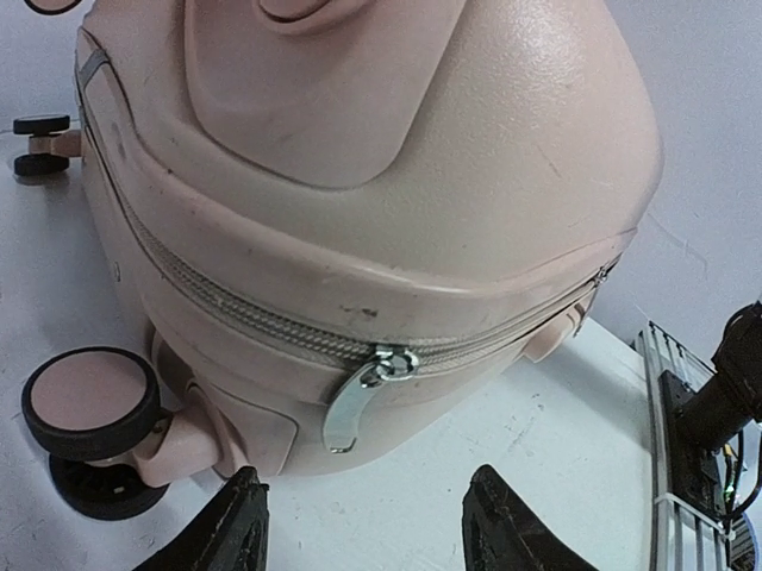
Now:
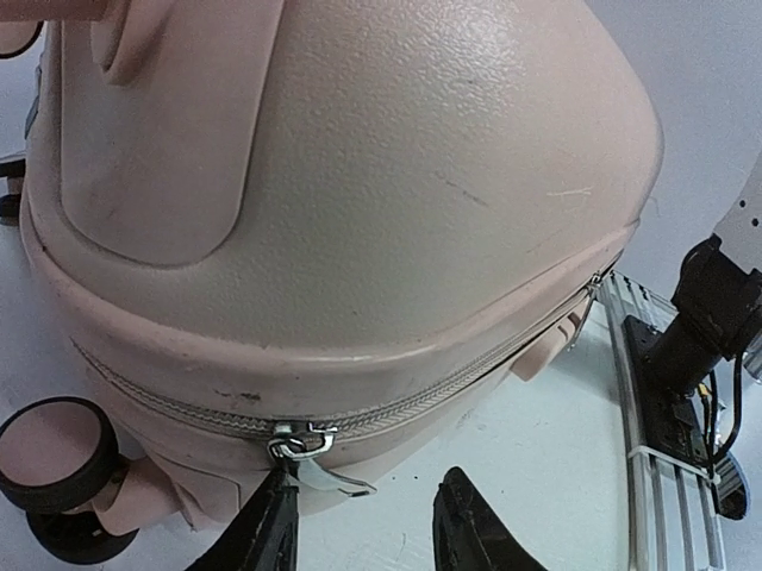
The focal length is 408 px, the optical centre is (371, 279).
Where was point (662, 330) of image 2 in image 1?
[696, 388]
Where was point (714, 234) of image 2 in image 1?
[758, 302]
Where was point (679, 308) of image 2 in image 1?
[717, 368]
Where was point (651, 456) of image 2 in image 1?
[676, 504]
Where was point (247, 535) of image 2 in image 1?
on the gripper
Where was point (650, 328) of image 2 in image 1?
[684, 385]
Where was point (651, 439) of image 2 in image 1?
[678, 488]
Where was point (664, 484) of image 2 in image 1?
[685, 533]
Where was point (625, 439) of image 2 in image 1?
[653, 486]
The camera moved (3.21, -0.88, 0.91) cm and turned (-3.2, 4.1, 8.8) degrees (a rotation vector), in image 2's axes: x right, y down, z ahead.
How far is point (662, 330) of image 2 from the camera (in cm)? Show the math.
In image 1: (696, 388)
Lens distortion: too large to triangulate
Depth by eye ~ 41.2 cm
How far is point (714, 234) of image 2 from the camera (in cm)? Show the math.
In image 1: (758, 302)
Lens distortion: too large to triangulate
Depth by eye ~ 24.4 cm
